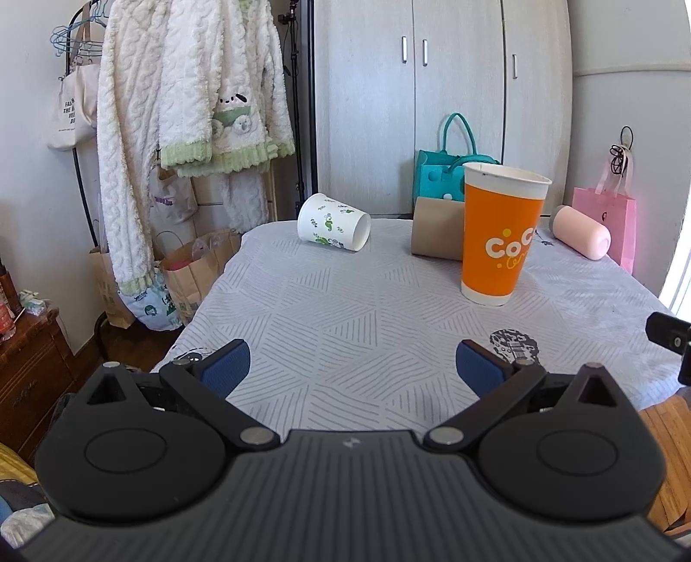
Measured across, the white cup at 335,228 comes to 60 millimetres.
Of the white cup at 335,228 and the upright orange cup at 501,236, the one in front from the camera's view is the upright orange cup.
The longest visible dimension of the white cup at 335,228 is 100 millimetres.
